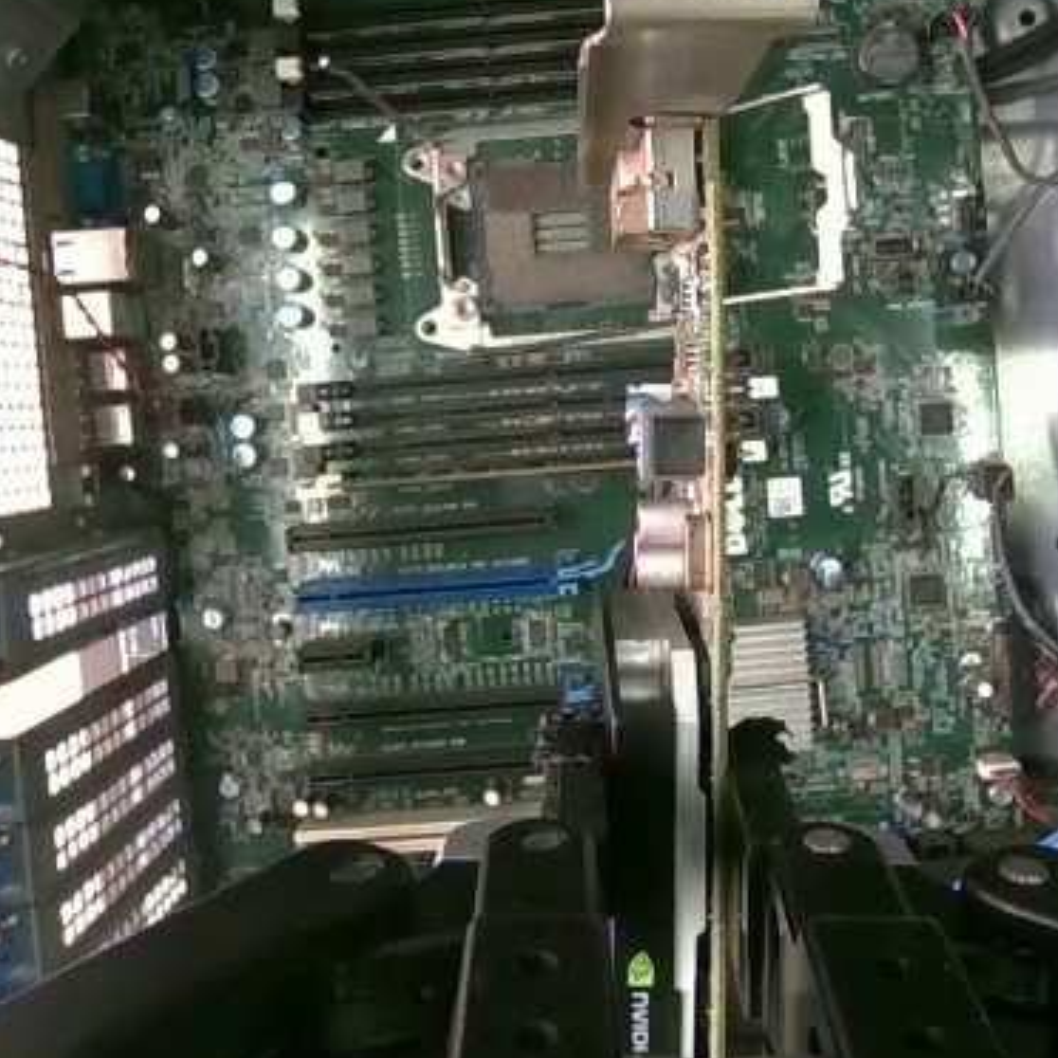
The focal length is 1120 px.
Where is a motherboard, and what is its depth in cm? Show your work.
Pixel: (416, 376)
Opposite edges: (156, 440), (990, 379)
Size in pixels = sqrt((990 - 156)**2 + (440 - 379)**2) = 836 px
Actual size ~ 28.3 cm
Distance from the camera = focal length * actual size / size in pixels = 1120 * 28.3 / 836 = 37.9 cm
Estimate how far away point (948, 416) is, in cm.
37.6
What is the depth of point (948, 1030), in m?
0.076
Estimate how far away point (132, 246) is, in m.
0.358
